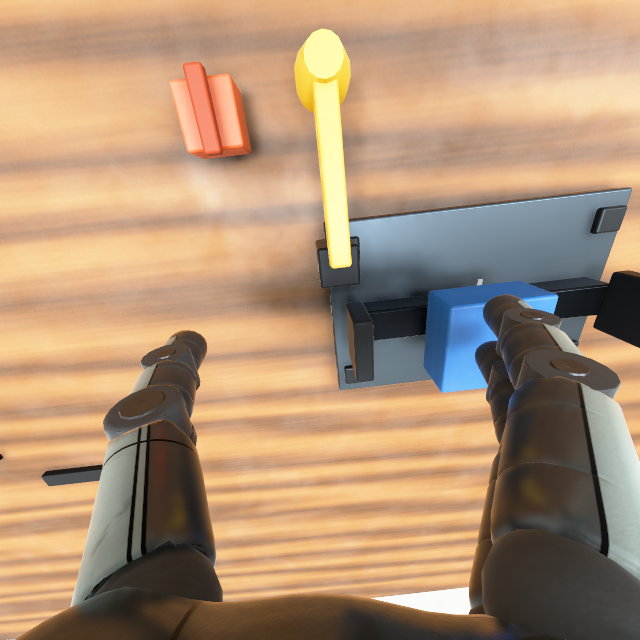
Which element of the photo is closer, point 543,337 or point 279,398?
point 543,337

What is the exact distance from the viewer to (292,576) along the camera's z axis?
415 millimetres

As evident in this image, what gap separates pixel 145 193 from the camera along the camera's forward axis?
0.184 m

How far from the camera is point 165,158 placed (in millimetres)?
176

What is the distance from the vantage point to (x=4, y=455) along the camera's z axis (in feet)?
0.918

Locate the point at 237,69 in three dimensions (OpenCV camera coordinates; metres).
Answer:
(-0.050, -0.153, 0.159)

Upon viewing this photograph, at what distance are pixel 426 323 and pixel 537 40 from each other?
185mm

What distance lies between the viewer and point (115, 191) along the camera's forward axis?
182 millimetres

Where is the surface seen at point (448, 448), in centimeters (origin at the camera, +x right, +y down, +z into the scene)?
(15.2, 15.2, 30.8)

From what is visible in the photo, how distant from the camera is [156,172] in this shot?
0.587ft

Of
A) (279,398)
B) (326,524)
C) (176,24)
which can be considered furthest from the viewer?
(326,524)

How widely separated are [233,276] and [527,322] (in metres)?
0.190

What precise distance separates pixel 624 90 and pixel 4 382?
54.1cm

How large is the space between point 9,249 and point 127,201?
0.331 ft

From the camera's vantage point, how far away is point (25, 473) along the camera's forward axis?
0.292 meters

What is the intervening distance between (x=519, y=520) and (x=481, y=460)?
35.8cm

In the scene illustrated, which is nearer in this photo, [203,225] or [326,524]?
[203,225]

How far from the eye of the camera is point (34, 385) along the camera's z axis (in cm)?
24.5

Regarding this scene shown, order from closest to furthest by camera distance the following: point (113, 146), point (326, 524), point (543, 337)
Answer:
point (543, 337) < point (113, 146) < point (326, 524)

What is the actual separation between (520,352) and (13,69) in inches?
11.73

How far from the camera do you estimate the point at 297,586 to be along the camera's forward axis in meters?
0.429

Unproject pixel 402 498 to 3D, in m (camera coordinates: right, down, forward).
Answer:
(0.109, 0.235, 0.344)
